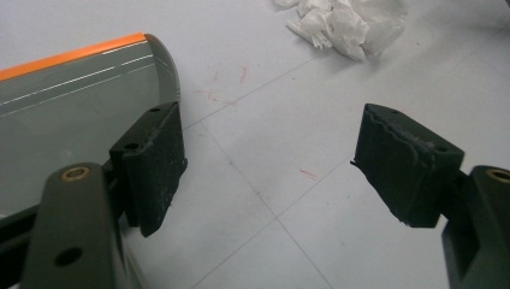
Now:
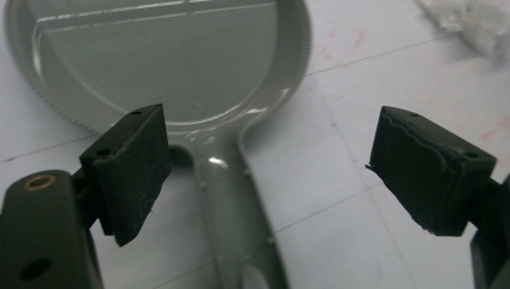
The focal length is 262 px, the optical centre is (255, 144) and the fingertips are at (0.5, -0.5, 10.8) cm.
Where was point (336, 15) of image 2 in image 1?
[216, 59]
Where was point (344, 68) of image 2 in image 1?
[233, 105]
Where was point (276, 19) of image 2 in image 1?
[157, 78]
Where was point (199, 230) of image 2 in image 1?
out of view
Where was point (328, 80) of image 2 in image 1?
[219, 120]
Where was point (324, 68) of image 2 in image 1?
[213, 110]
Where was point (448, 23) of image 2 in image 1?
[319, 42]
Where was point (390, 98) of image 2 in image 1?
[282, 121]
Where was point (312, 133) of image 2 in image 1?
[210, 177]
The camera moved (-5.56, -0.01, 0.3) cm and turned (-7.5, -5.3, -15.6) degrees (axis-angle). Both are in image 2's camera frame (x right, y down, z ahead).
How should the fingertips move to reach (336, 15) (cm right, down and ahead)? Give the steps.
Same point in image 1: (216, 59)
Lens distortion: small
Corrected for the turn = (216, 59) rotated by (7.5, 5.3, 15.6) degrees = (269, 16)
Shift in x = 269 − 336 = -67 px
Pixels from centre = 269 − 255 = 14 px
Depth = (focal length × move right − pixels from centre × move ahead) ÷ shift = (262 × (-5.56) − 14 × 0.3) ÷ (-67) = (-1456.72 − 4.2) ÷ (-67) = -1460.92 ÷ (-67) = 21.8 cm
Right of the camera ≈ 6.8 cm
Down from the camera ≈ -10.9 cm
Offset = (right, down, depth) − fingertips = (6.8, -10.9, 21.8) − (0.5, -0.5, 10.8) = (6.3, -10.4, 11.0) cm
Is that point where the fingertips would close? no
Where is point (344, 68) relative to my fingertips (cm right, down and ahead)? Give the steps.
Same point in image 1: (233, 105)
Lens distortion: small
Corrected for the turn = (233, 105) rotated by (7.5, 5.3, 15.6) degrees = (273, 68)
Shift in x = 273 − 344 = -71 px
Pixels from centre = 273 − 255 = 18 px
Depth = (focal length × move right − pixels from centre × move ahead) ÷ shift = (262 × (-5.56) − 18 × 0.3) ÷ (-71) = (-1456.72 − 5.4) ÷ (-71) = -1462.12 ÷ (-71) = 20.6 cm
Right of the camera = (x − centre x) × depth ÷ focal length = (344 − 255) × 20.6 ÷ 262 = 7.0 cm
Down from the camera = (y − centre y) × depth ÷ focal length = (68 − 144) × 20.6 ÷ 262 = -6.0 cm
Offset = (right, down, depth) − fingertips = (7.0, -6.0, 20.6) − (0.5, -0.5, 10.8) = (6.5, -5.5, 9.8) cm
Is that point where the fingertips would close? no
